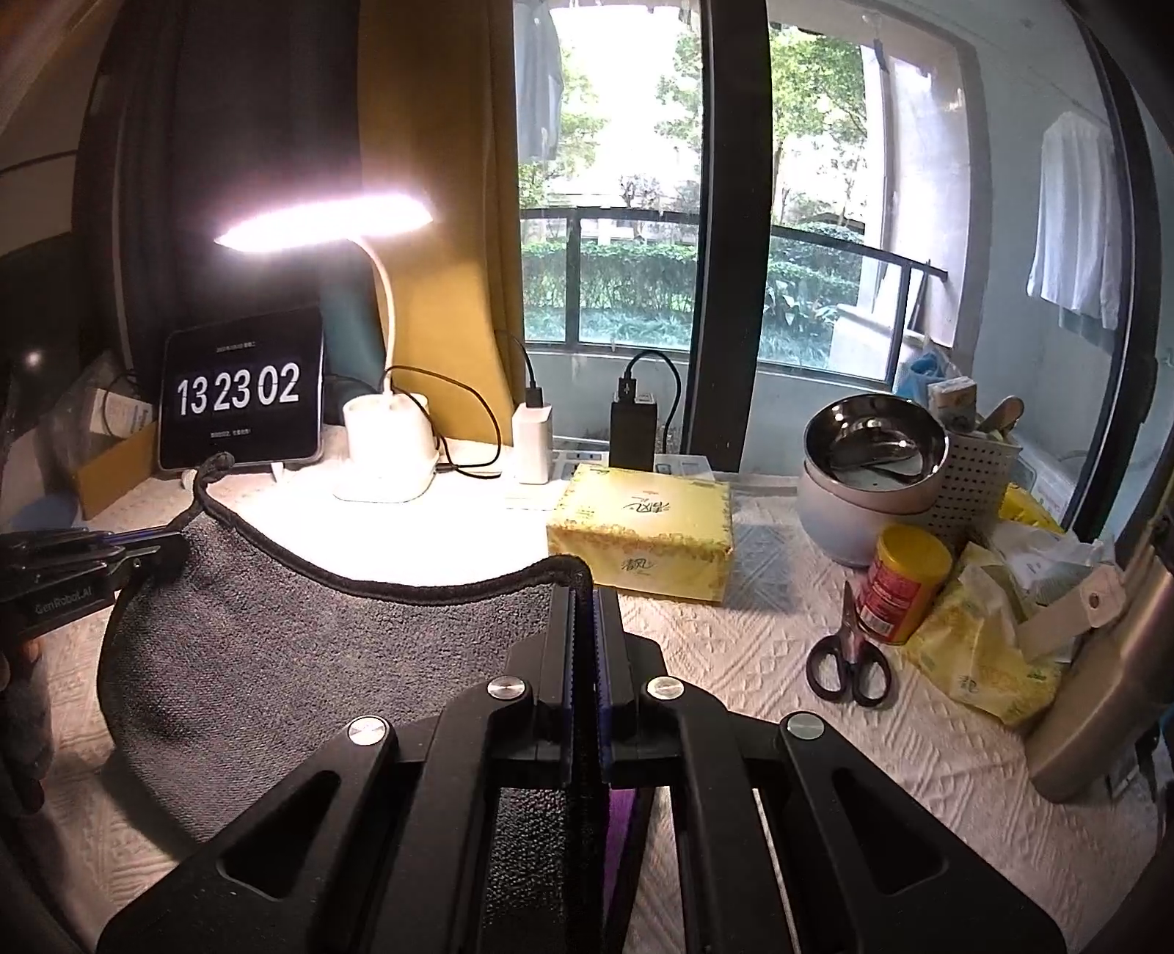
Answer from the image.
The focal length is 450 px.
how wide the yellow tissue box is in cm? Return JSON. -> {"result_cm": 11.7}
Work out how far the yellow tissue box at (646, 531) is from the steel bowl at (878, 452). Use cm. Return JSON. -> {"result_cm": 20.1}
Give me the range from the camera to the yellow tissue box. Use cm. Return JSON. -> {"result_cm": 27.8}
